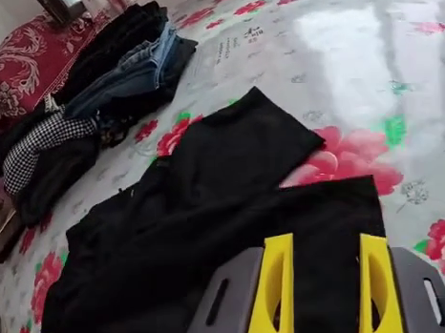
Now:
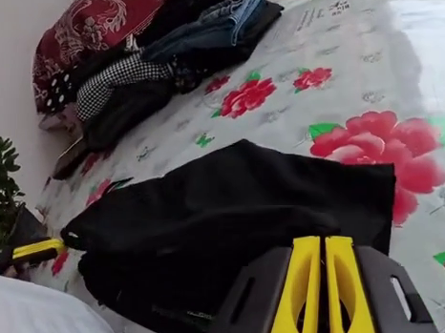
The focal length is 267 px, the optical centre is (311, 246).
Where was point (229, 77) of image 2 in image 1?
[157, 121]
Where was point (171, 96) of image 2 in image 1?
[99, 153]
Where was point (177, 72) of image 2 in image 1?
[101, 126]
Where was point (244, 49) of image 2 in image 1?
[167, 90]
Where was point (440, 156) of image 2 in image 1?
[391, 157]
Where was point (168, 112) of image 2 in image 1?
[100, 168]
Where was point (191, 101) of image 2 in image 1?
[123, 153]
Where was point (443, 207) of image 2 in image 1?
[407, 202]
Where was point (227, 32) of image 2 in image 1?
[149, 76]
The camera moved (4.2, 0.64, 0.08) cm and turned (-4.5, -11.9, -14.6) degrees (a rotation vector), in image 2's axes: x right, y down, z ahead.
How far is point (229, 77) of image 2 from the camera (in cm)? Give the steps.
Match in image 1: (157, 121)
Lens distortion: too large to triangulate
Depth by eye ≈ 56.6 cm
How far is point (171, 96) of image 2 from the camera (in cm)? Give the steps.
Match in image 1: (99, 153)
Lens distortion: too large to triangulate
Depth by eye ≈ 66.1 cm
